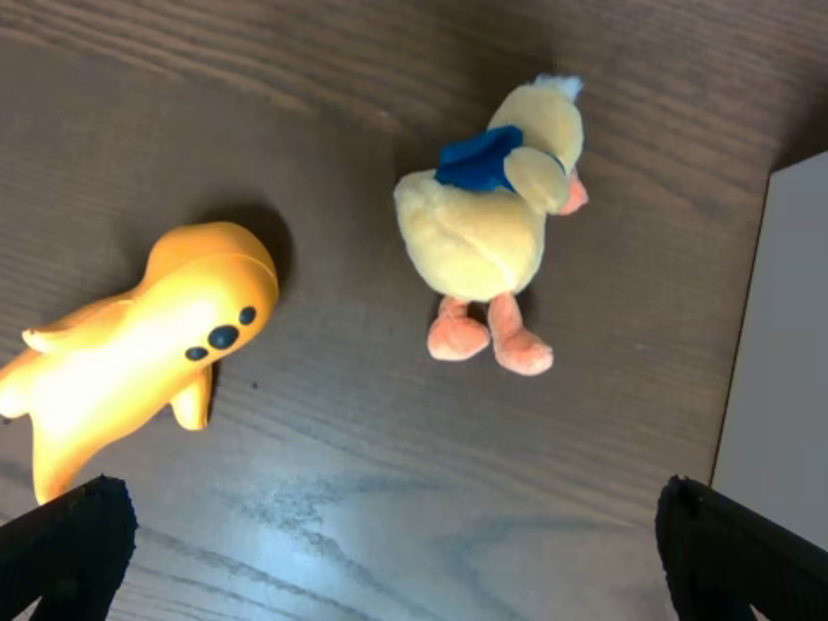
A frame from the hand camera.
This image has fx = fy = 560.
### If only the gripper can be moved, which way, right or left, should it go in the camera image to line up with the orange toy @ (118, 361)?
left

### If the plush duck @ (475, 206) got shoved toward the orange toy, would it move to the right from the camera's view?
no

